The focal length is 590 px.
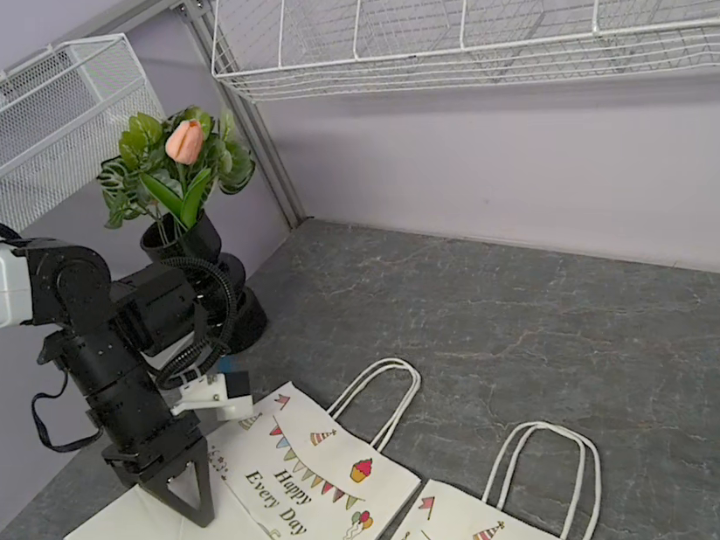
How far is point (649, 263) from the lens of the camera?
672 millimetres

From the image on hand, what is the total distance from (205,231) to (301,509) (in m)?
0.352

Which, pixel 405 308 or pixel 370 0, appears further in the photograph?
pixel 405 308

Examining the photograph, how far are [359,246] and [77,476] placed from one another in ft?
1.598

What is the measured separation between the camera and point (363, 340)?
0.741 m

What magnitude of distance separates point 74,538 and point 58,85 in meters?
0.505

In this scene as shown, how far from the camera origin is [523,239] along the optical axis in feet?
2.541

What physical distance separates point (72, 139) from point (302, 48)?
12.42 inches

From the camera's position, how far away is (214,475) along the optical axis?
2.109 feet

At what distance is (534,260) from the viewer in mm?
743

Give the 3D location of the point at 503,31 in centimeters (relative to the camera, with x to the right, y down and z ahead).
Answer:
(14.6, -22.1, 61.9)

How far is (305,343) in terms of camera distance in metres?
0.777

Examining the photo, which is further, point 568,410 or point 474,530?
point 568,410

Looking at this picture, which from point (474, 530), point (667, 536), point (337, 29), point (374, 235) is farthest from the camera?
point (374, 235)

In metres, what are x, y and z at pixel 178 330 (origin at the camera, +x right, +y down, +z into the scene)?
(-0.167, 0.054, 0.543)

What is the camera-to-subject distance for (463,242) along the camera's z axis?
0.818 meters

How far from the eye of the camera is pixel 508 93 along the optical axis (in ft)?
2.215

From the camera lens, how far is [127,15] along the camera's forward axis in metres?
0.829

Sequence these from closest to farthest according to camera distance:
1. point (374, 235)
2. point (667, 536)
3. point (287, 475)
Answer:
point (667, 536)
point (287, 475)
point (374, 235)

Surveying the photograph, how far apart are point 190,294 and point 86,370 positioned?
117mm

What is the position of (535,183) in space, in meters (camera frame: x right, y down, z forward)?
(0.210, -0.094, 0.715)

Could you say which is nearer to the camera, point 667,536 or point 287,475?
point 667,536

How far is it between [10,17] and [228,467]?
0.563 m
